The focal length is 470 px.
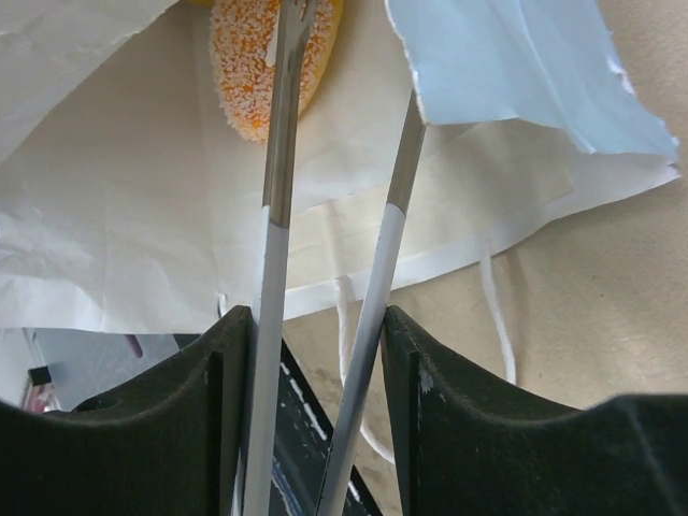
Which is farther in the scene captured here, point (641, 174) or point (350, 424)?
point (641, 174)

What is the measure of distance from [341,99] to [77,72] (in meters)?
0.15

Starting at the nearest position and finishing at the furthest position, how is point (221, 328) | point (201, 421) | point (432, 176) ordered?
1. point (201, 421)
2. point (221, 328)
3. point (432, 176)

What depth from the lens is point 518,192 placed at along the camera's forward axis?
19.6 cm

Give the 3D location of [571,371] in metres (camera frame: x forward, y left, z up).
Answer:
(0.190, -0.091, -0.046)

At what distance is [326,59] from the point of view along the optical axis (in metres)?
0.24

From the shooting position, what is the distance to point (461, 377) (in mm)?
88

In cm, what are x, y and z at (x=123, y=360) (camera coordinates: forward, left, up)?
(48.3, 23.7, -11.0)

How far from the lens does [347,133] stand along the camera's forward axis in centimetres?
25.4

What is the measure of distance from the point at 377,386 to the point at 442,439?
0.19 m

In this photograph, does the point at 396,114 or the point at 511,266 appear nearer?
the point at 511,266

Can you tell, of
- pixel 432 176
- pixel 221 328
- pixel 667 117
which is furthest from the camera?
pixel 432 176

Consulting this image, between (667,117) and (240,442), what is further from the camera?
(667,117)

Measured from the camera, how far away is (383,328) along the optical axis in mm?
140

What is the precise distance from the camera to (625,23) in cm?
16.5

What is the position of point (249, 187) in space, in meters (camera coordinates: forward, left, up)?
(0.291, 0.060, 0.044)

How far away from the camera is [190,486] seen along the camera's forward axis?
0.08m

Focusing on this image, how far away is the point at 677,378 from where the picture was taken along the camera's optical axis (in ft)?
0.54

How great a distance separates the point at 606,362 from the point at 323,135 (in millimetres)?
179

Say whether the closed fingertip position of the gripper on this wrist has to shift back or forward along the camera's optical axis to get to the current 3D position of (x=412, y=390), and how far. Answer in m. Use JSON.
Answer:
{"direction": "back", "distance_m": 0.052}

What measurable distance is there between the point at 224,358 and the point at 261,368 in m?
0.03

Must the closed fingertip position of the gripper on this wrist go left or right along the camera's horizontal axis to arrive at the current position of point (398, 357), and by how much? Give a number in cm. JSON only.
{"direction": "right", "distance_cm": 2.2}

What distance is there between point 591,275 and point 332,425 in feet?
0.58

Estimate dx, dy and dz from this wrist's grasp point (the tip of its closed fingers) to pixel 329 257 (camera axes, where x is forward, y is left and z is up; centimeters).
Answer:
(12.5, 0.0, 1.8)

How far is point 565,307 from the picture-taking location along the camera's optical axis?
188mm

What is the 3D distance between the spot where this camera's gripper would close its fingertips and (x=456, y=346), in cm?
10.0

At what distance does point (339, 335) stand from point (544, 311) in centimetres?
12.0
